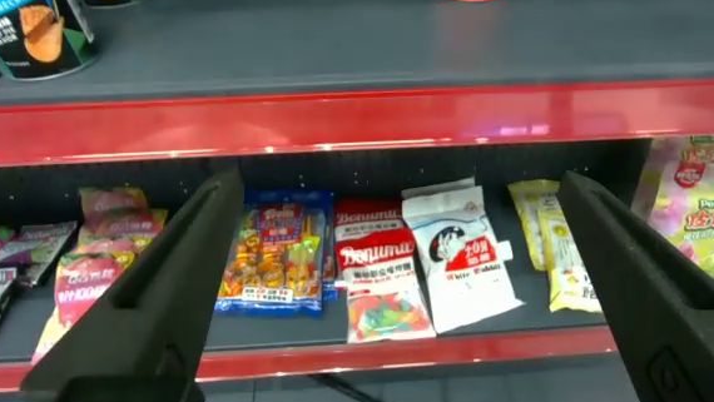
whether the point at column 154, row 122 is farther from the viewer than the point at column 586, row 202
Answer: yes
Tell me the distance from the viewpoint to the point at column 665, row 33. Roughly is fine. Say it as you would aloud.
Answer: three hundred twenty-five millimetres
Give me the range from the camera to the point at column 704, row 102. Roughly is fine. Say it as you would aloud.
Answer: two hundred eighty-five millimetres
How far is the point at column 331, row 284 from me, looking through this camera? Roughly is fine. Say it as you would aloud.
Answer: six hundred thirty-nine millimetres
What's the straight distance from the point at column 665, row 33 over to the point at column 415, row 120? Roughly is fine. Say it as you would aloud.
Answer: two hundred twenty-eight millimetres
